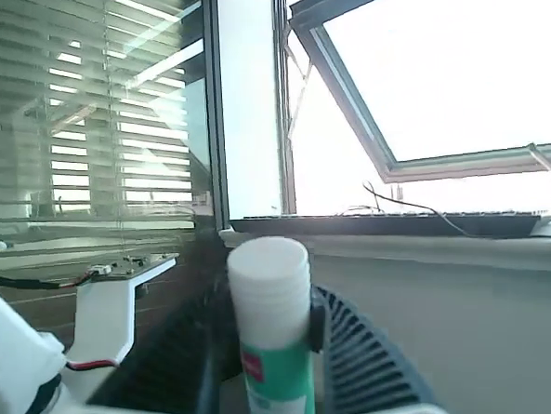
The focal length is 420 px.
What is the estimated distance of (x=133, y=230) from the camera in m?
0.74

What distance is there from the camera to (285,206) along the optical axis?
86.2cm

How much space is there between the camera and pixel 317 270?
2.138ft

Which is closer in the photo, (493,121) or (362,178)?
(493,121)

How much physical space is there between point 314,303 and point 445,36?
696 mm

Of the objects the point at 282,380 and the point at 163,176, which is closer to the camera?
the point at 282,380

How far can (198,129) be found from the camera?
790mm

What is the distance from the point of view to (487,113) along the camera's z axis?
2.214 ft

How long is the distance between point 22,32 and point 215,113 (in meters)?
0.31

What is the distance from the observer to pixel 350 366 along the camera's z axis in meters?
0.09

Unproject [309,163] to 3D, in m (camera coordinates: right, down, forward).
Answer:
(0.071, -0.090, 0.862)

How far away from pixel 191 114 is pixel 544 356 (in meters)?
0.65

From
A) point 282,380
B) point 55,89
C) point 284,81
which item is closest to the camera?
point 282,380

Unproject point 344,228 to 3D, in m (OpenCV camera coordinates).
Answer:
(0.099, 0.031, 0.600)

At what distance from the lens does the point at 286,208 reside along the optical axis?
0.86m

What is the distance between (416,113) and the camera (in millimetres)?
764

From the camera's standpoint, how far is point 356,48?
81.1 cm

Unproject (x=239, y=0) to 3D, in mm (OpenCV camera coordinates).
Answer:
(-67, -385, 791)

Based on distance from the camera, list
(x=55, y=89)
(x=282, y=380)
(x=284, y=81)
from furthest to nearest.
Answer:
(x=284, y=81), (x=55, y=89), (x=282, y=380)

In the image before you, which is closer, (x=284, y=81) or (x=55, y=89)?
(x=55, y=89)

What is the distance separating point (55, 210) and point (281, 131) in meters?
0.43

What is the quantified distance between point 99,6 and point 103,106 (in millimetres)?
155

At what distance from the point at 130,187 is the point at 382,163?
0.47 m
